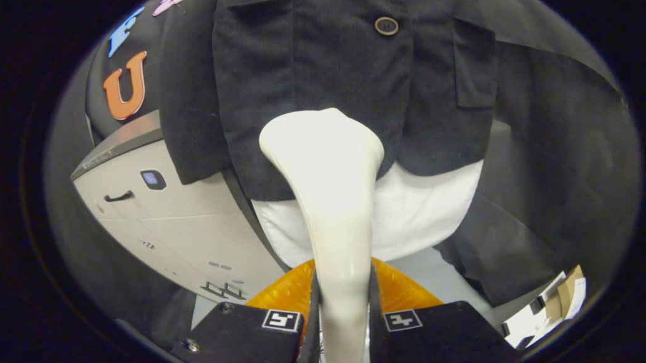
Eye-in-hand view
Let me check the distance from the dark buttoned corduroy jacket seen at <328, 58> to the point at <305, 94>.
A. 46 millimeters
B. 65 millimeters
A.
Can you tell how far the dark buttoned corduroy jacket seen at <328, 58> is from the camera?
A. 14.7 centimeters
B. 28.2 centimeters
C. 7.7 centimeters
A.
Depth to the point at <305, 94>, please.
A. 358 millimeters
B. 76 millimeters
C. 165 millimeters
C.
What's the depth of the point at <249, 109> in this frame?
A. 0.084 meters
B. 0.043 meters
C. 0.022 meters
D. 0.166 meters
D.
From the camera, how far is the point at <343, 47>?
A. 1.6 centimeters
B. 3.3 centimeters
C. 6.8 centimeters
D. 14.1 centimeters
D.
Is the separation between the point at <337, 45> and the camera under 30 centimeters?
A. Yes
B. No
A.
